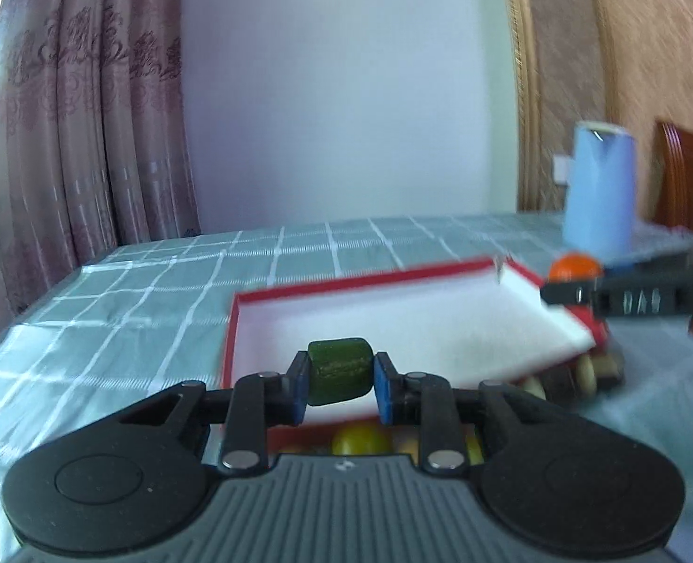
How far is the spot at pixel (435, 165) away from the spot at pixel (341, 187), in cm? Return JSON. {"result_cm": 35.2}
How far is the spot at pixel (569, 23) away from the spot at pixel (206, 148), in cm? Return JSON. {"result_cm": 146.7}
How far is the spot at pixel (164, 244) away from the spot at pixel (554, 120), in cm? Return JSON. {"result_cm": 120.8}
Which is closer to the camera if you compare the spot at pixel (204, 67) and the spot at pixel (554, 120)? Return JSON. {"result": "spot at pixel (554, 120)"}
distance camera the spot at pixel (164, 244)
[cm] Return JSON. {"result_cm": 66.2}
closer to camera: the spot at pixel (569, 23) or the spot at pixel (206, 148)? Return JSON. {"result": "spot at pixel (569, 23)"}
